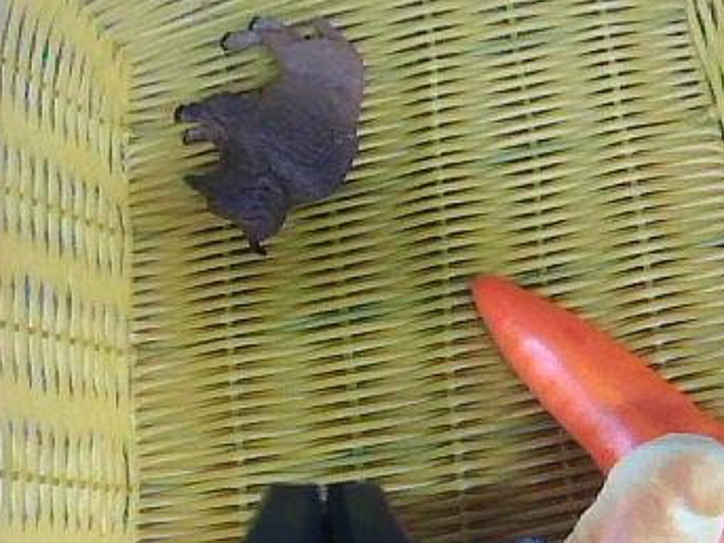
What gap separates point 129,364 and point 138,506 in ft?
0.160

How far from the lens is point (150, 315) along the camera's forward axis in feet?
1.194

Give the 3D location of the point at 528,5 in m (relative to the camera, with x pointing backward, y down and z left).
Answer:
(-0.381, -0.096, -0.060)

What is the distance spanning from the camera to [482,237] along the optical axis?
0.356 metres

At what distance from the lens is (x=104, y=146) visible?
1.216 ft

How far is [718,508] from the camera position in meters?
0.270

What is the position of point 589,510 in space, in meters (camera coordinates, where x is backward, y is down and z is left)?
(-0.289, 0.067, -0.064)

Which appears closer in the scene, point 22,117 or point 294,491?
point 294,491

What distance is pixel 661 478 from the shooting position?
273 millimetres

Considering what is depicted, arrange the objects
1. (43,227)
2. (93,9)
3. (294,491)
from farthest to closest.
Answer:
(93,9) → (43,227) → (294,491)

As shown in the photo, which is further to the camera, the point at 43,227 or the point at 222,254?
the point at 222,254

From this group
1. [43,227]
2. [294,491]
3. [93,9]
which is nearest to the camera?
[294,491]

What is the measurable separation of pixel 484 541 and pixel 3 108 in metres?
0.203

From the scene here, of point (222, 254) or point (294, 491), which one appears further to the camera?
point (222, 254)

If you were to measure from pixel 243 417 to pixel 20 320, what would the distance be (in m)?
0.082

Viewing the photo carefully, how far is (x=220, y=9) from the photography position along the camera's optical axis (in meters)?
0.380

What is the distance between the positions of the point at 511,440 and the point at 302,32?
16.6cm

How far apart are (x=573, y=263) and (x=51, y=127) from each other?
0.180 metres

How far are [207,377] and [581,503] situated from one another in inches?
5.16

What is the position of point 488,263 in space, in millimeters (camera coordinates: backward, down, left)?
(-353, -3, -43)

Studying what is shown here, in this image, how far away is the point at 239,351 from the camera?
0.356 metres

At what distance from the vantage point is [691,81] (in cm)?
36.2

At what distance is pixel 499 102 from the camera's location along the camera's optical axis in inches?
14.57
